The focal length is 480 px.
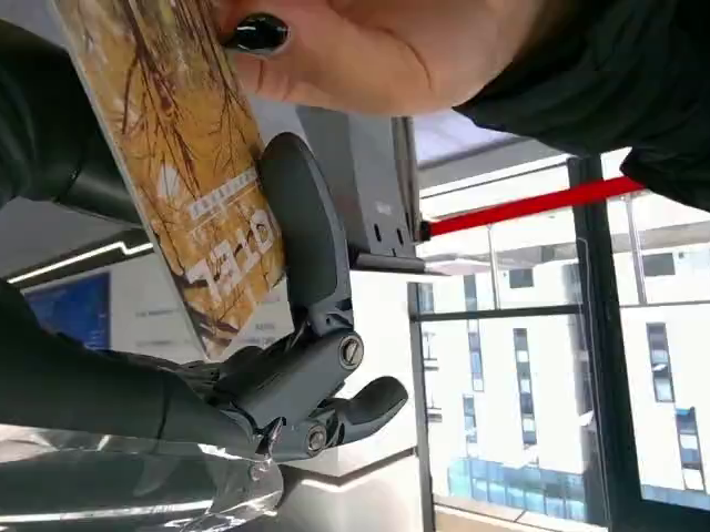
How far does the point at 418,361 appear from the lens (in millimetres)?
4146

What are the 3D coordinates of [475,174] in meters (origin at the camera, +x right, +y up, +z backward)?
(0.853, 0.656, -3.514)

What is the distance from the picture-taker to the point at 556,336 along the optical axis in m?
3.50

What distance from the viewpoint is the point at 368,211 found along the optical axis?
1264mm

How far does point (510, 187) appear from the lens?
3.70 meters

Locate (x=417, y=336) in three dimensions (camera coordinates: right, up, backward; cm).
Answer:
(52.9, -60.7, -418.3)

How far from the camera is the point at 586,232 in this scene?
3.25m

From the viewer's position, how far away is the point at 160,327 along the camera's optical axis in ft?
15.17

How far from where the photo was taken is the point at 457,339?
157.03 inches

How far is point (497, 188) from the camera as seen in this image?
3765 mm

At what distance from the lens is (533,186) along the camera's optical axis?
3.59 m
